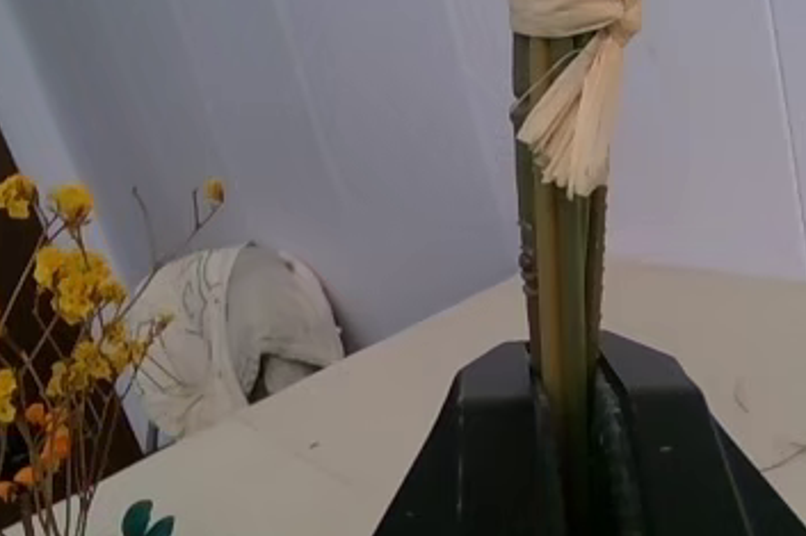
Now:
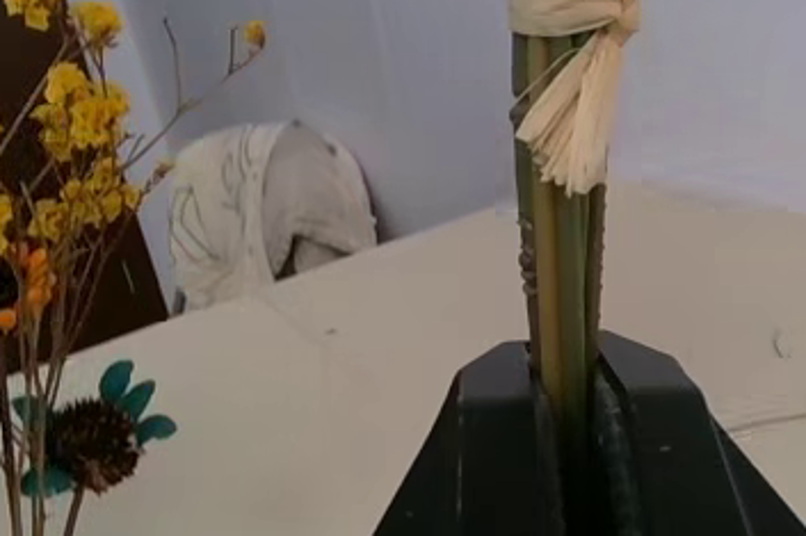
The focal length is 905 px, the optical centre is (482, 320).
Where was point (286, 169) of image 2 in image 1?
[248, 291]
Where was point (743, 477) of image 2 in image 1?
on the gripper
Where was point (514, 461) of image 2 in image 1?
on the gripper
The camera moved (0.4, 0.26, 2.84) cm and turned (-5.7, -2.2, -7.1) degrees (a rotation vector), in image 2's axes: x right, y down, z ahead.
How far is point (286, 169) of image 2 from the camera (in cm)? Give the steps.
Same point in image 1: (248, 291)
Lens distortion: small
Corrected for the turn = (248, 291) rotated by (5.7, 2.2, 7.1) degrees = (294, 174)
Disparity in x = 294 - 286 = 8 px, too small to triangulate
Estimated depth: about 129.8 cm
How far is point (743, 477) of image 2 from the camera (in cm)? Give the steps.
Same point in image 1: it moves with the camera, so can't triangulate
Estimated depth: about 6.9 cm
